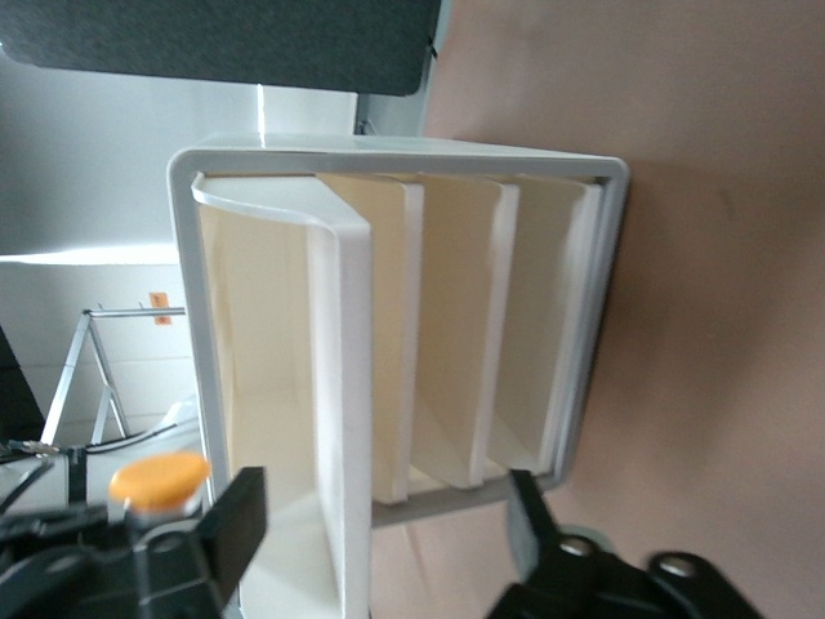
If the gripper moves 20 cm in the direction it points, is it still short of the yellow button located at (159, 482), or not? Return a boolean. false
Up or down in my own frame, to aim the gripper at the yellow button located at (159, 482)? down
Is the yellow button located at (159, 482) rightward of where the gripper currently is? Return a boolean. false
